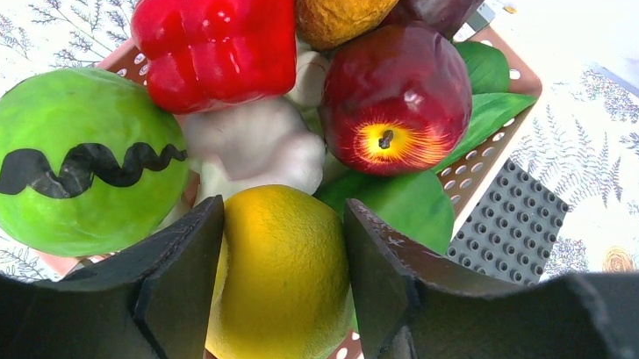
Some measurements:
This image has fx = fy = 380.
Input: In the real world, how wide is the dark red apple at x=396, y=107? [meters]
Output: 0.072 meters.
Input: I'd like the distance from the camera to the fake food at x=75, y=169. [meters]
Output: 0.130 meters.
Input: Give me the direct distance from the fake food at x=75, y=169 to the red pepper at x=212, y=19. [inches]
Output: 2.8 inches.
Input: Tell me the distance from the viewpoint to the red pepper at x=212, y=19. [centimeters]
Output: 13.4 centimeters.
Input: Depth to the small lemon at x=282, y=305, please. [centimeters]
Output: 11.0 centimeters.
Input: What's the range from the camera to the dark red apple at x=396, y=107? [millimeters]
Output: 167 millimeters.
